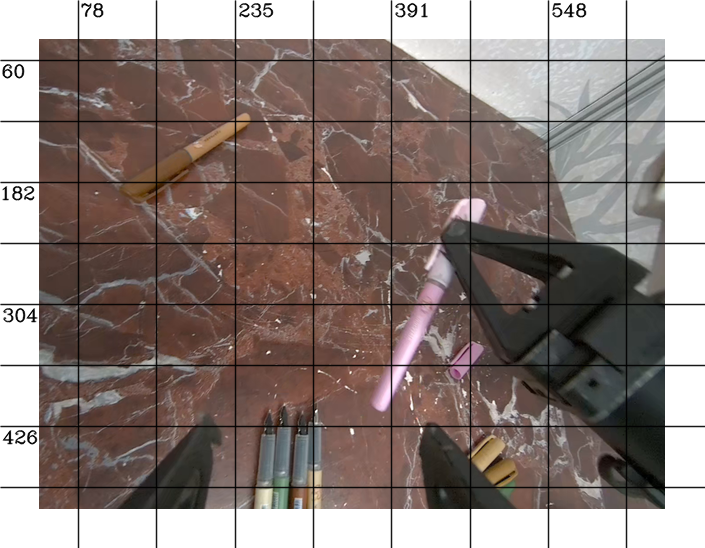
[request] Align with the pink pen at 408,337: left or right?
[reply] My answer: right.
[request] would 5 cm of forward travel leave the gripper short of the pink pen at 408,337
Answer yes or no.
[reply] Yes
